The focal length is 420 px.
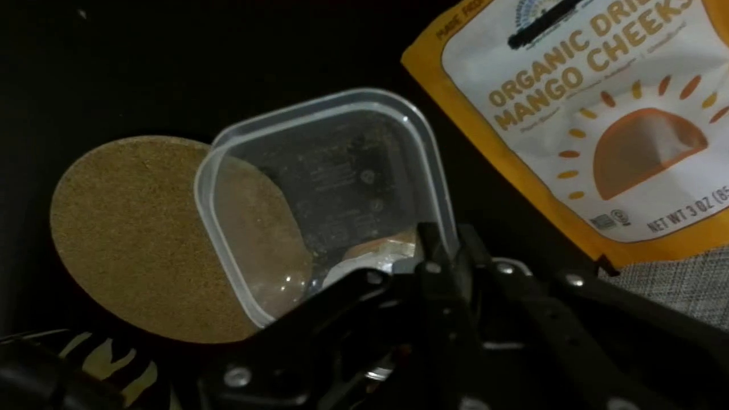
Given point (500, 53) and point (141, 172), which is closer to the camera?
point (500, 53)

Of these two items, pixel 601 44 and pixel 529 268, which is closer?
pixel 601 44

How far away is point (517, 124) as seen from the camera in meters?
0.240

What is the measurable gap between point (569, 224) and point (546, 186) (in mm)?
29

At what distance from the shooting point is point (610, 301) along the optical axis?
11.0cm

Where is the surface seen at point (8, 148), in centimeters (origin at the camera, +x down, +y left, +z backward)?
(-3.7, 22.9, -26.7)

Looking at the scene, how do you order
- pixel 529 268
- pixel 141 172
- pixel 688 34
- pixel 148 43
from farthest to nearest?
pixel 529 268 > pixel 141 172 > pixel 148 43 > pixel 688 34

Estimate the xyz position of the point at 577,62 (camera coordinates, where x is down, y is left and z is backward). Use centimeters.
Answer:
(-7.5, -10.9, -21.6)

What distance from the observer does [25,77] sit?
0.243 metres

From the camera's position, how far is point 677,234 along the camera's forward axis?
0.707 ft

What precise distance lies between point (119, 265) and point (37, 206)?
0.066m

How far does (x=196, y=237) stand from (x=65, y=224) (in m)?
0.089

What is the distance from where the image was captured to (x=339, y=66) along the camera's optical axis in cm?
23.5

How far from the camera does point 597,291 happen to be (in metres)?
0.115

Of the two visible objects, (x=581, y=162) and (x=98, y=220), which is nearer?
(x=581, y=162)

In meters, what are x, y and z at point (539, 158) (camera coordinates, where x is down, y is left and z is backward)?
(-0.029, -0.103, -0.249)

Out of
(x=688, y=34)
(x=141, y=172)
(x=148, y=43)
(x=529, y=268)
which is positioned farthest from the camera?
(x=529, y=268)

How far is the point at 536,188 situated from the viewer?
0.259 m

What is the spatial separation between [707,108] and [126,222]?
1.146 feet

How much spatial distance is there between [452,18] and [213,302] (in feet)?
0.851

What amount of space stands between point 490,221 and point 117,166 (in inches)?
9.70

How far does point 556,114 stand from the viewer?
23.2 centimetres

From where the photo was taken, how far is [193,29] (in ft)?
0.745
